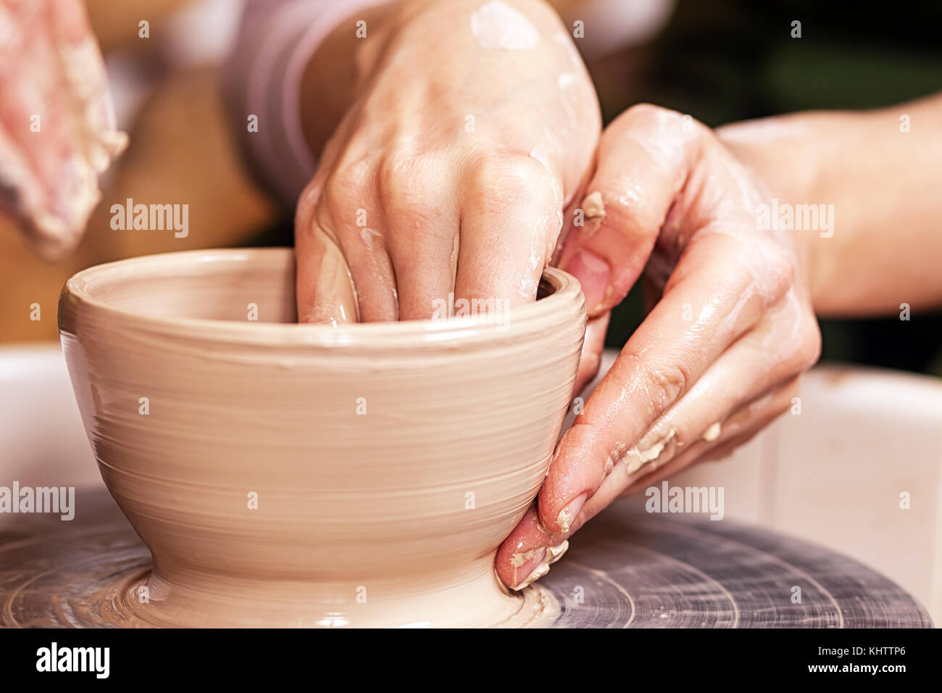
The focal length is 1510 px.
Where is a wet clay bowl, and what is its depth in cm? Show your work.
Pixel: (311, 441)
Endpoints: (78, 396), (538, 486)
Size in pixels = sqrt((538 - 78)^2 + (486 - 396)^2) = 469 px
Actual size ≈ 13.0 cm
Depth = focal length * actual size / size in pixels = 1510 * 13.0 / 469 = 41.9 cm
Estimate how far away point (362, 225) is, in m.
0.486
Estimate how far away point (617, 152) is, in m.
0.527
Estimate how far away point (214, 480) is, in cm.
41.3
